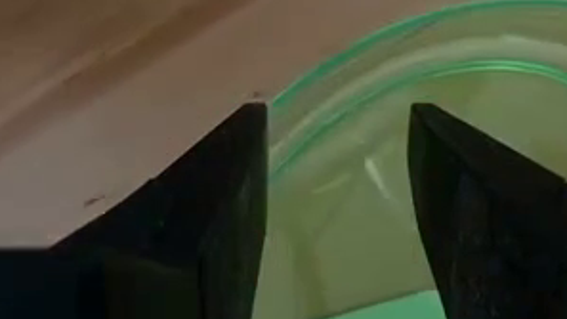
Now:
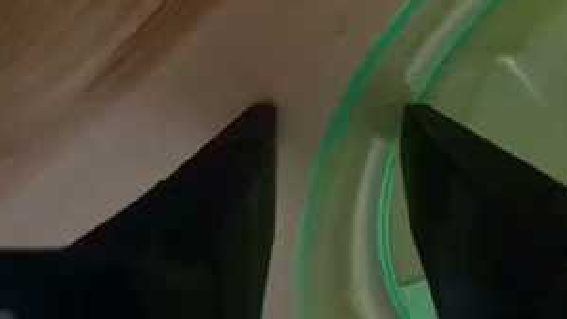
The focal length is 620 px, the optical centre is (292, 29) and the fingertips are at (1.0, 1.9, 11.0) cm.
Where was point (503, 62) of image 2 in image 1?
[364, 166]
